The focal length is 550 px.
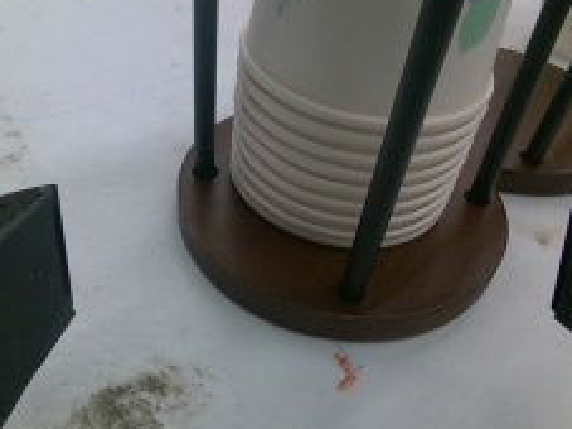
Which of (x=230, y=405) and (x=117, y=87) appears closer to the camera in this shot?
(x=230, y=405)

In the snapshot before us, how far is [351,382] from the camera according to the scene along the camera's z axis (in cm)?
14.2

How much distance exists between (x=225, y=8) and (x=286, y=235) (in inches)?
7.85

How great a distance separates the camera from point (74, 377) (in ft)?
0.443

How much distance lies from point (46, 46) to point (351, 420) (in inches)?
8.90

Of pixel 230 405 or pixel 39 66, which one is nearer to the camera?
pixel 230 405

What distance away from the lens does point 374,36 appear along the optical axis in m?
0.123

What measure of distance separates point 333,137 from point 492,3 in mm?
47

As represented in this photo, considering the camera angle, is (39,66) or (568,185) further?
(39,66)

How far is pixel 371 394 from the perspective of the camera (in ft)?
0.459

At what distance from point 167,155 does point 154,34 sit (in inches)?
4.19

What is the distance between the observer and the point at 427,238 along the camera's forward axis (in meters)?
0.170

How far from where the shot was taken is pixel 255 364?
0.470ft

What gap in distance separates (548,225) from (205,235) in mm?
121

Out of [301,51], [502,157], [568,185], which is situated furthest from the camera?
[568,185]

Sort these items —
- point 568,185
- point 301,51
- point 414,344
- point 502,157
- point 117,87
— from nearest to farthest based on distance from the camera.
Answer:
point 301,51 → point 414,344 → point 502,157 → point 568,185 → point 117,87

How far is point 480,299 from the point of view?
16.8 centimetres

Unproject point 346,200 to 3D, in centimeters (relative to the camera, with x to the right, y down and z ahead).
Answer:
(1.6, -0.4, 15.0)

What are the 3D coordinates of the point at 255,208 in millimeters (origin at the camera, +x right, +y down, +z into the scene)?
(-9, -2, 168)

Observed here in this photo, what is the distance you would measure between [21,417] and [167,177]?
95mm

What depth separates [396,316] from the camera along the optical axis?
0.147 m

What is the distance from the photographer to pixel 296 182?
0.498 feet

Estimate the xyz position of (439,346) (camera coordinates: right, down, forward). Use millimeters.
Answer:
(42, 36, 153)
